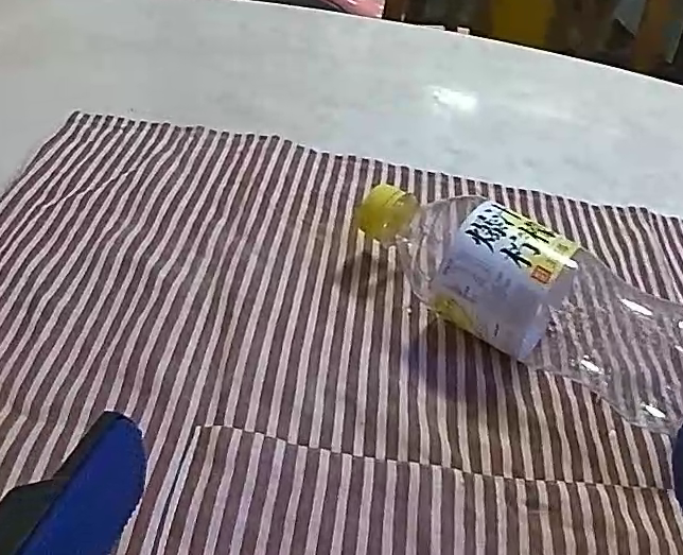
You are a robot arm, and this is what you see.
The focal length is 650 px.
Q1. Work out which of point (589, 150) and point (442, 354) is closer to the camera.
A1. Point (442, 354)

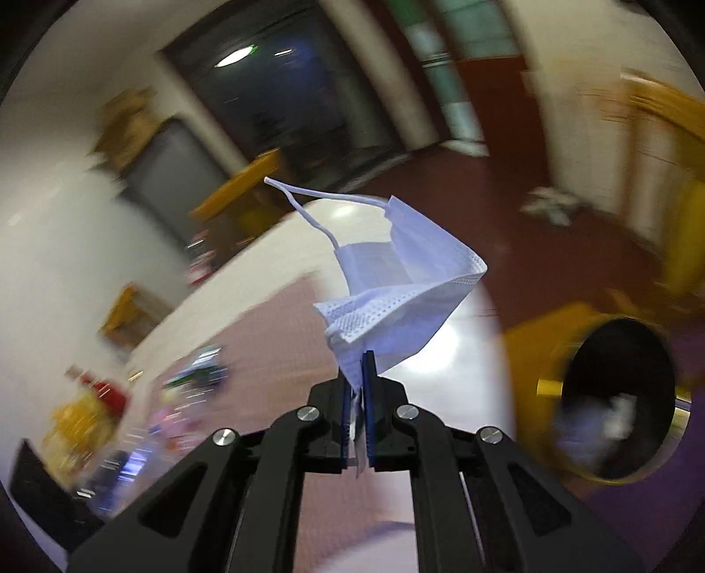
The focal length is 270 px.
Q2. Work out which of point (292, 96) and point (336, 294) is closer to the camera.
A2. Point (336, 294)

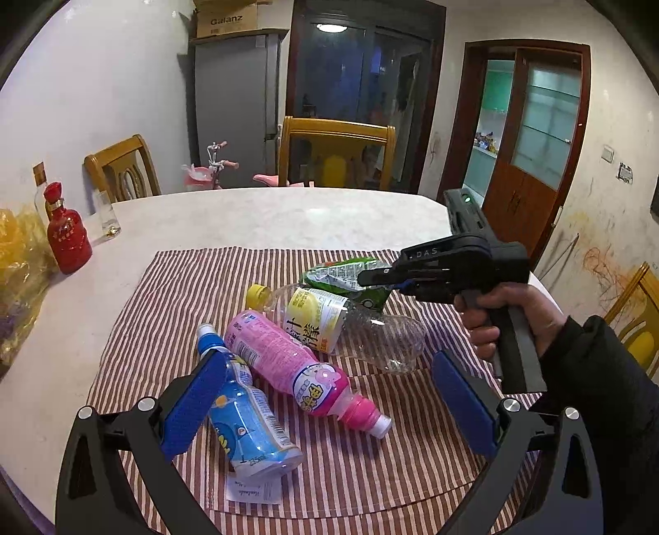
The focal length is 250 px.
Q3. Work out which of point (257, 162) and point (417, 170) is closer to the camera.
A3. Point (257, 162)

